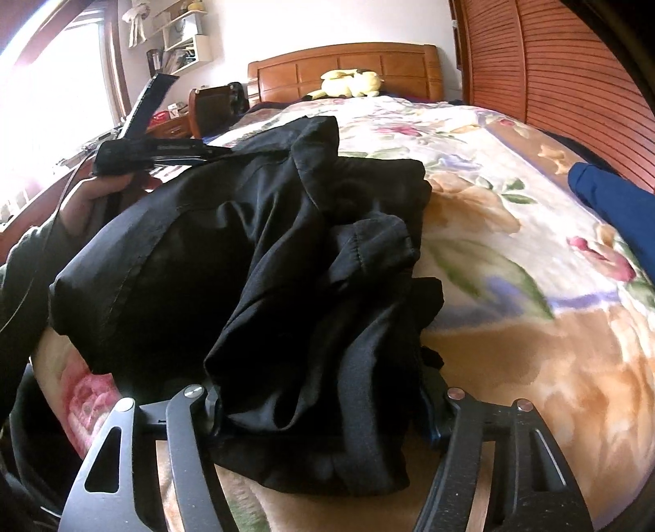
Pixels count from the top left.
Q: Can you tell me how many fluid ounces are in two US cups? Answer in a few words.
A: 16 fluid ounces.
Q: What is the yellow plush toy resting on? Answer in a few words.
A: On the bed.
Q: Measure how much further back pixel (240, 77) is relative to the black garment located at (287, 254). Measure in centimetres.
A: Pixel (240, 77) is farther by 141.8 centimeters.
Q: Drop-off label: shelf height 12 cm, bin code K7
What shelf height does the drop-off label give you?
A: The label gives a shelf height of 12 cm.
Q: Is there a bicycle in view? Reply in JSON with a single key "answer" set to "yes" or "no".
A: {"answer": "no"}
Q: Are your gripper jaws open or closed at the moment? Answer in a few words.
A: They are open.
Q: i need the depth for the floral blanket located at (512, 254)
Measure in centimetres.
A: I'd say 14.5 centimeters.
